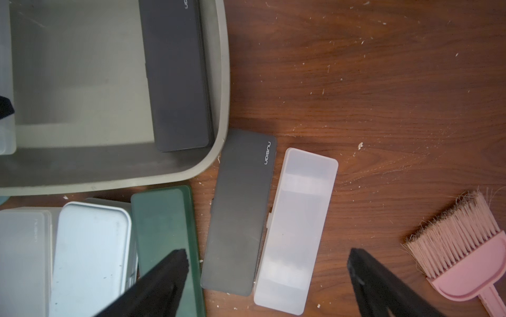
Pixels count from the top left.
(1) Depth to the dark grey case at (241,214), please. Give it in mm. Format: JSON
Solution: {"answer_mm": 229}
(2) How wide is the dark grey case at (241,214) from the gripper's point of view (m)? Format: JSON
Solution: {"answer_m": 0.07}
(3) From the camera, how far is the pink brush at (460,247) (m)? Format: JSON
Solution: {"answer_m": 0.25}
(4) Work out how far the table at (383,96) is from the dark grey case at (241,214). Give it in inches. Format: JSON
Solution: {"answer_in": 10}
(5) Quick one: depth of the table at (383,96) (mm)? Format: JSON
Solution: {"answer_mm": 258}
